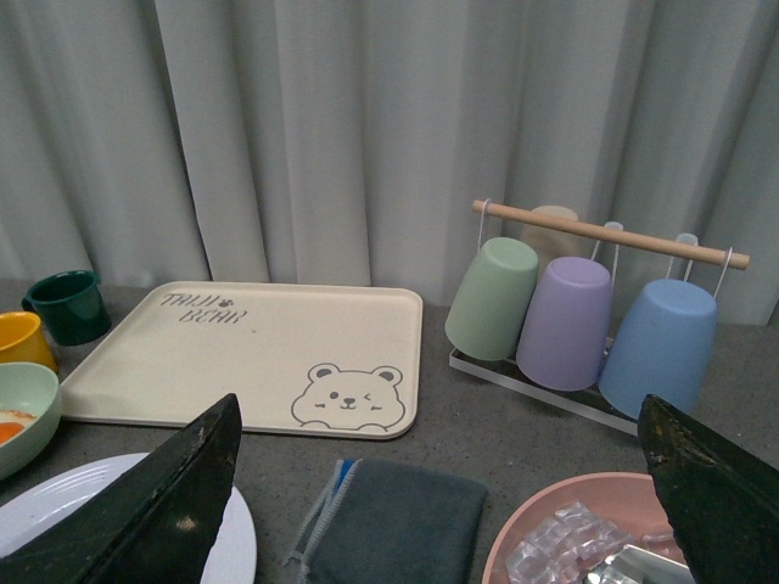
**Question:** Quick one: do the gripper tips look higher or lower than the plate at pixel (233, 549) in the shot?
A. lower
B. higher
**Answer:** B

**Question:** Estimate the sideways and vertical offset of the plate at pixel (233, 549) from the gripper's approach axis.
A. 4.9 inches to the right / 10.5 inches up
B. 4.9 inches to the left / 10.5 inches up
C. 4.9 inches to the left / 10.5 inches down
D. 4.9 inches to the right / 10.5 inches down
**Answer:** C

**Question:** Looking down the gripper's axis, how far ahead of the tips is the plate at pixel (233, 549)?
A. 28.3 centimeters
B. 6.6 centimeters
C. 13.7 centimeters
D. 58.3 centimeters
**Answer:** C

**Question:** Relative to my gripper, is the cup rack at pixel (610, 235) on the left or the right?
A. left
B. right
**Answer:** B

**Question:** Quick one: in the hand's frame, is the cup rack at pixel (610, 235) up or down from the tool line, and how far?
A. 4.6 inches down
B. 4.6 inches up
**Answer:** A

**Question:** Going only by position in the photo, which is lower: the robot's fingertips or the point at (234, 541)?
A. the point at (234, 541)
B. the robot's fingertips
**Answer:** A

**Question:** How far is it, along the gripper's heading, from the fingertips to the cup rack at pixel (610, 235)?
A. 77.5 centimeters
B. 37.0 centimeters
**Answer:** B

